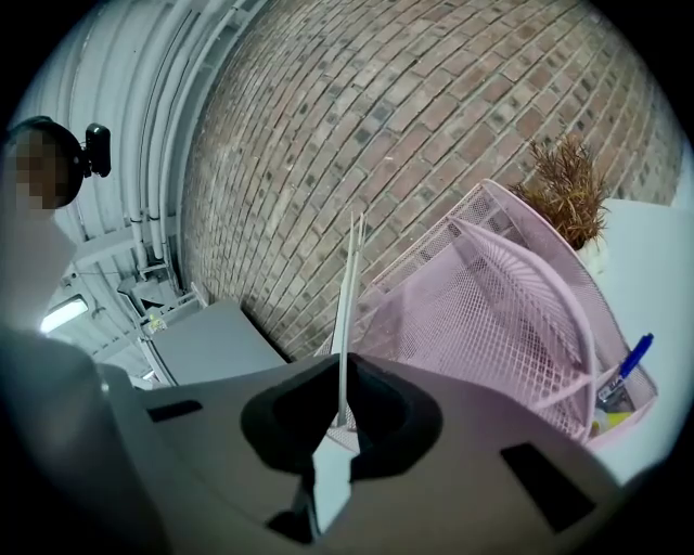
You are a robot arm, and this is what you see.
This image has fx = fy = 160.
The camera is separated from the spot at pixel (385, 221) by 418 mm.
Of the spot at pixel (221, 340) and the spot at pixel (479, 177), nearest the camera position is the spot at pixel (479, 177).
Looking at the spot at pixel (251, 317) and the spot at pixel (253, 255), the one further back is the spot at pixel (251, 317).
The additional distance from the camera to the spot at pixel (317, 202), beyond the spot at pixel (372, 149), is 119 mm.
